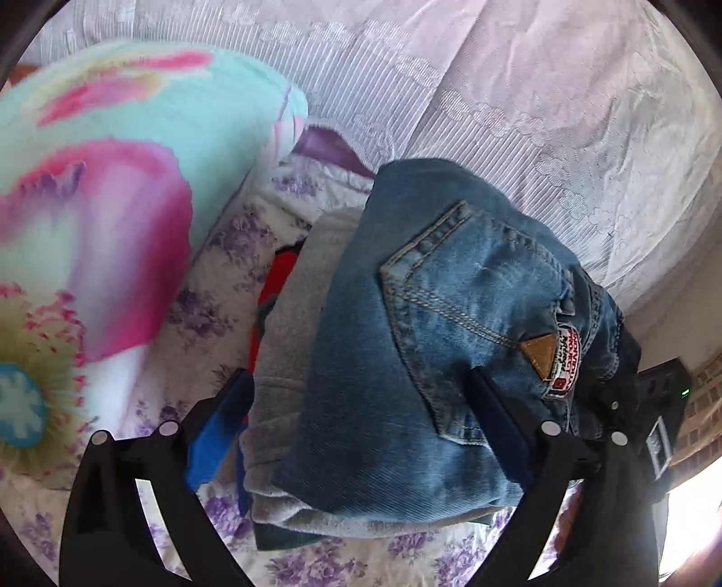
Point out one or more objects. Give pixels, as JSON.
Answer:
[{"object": "pale lace-patterned cover", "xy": [519, 90]}]

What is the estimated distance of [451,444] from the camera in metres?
0.078

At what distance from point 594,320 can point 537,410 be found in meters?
0.066

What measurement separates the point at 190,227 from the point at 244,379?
10.8cm

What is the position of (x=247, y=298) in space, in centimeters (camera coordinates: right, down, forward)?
(-9.8, 0.2, 23.0)

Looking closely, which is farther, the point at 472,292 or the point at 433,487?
the point at 472,292

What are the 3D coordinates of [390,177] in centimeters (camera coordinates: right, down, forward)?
(1.6, -5.8, 12.7)

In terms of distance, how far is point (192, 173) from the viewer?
0.456 ft

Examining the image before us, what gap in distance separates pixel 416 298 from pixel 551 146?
1.158 feet

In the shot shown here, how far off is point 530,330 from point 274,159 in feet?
0.869

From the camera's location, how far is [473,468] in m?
0.078

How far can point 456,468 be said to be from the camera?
0.077 meters

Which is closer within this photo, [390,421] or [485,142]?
[390,421]

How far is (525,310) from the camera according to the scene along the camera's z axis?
0.107m

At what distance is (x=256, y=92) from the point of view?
19.4 centimetres

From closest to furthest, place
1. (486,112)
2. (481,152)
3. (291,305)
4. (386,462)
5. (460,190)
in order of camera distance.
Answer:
(386,462)
(460,190)
(291,305)
(486,112)
(481,152)

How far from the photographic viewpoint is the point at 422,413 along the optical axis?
7.8cm

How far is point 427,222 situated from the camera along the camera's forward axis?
4.15 inches
